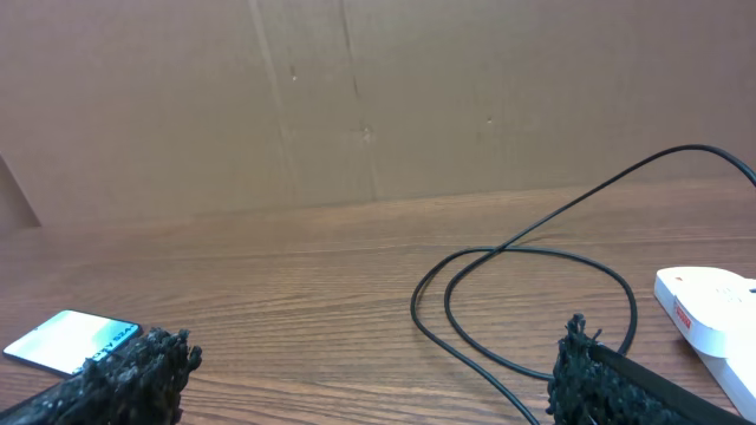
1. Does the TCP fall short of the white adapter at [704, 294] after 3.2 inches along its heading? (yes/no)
yes
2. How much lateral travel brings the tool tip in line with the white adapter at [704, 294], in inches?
right 9.5 inches
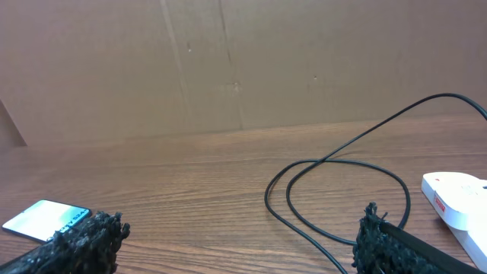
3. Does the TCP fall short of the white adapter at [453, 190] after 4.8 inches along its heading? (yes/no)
yes
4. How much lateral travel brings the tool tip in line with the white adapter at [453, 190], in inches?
right 9.4 inches
